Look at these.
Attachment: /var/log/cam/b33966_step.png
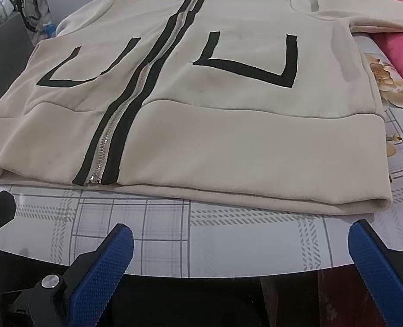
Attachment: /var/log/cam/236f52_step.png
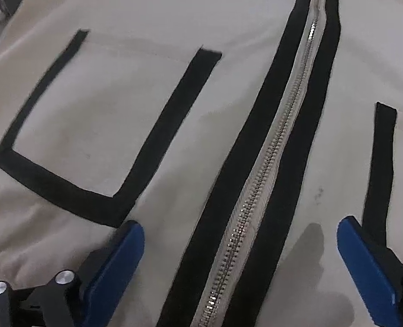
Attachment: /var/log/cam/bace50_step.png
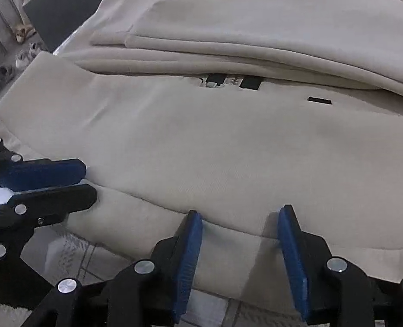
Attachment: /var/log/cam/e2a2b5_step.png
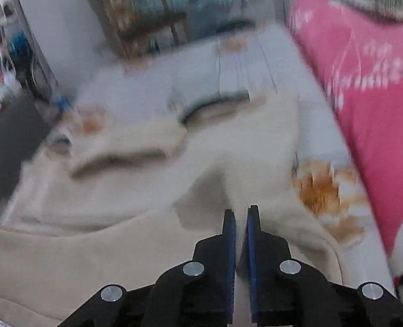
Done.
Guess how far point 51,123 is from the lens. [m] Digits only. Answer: 1.807
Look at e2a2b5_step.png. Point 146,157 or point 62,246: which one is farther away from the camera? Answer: point 146,157
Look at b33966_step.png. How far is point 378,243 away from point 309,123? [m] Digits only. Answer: 0.159
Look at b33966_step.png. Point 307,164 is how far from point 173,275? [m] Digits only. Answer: 0.129
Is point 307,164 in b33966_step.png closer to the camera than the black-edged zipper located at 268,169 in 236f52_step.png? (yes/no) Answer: No.
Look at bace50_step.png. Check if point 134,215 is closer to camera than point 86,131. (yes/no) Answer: Yes.
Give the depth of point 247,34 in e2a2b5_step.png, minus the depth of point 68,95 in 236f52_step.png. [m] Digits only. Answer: 0.468
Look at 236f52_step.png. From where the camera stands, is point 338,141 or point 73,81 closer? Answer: point 338,141
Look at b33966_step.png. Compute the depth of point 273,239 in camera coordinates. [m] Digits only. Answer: 0.173
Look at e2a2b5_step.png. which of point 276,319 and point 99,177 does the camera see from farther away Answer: point 99,177
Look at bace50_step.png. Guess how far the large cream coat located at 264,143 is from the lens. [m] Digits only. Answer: 0.148
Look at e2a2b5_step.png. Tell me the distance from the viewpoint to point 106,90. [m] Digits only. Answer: 0.638
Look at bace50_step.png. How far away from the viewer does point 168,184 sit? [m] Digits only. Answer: 0.147
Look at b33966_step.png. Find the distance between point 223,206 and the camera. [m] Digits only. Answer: 0.194
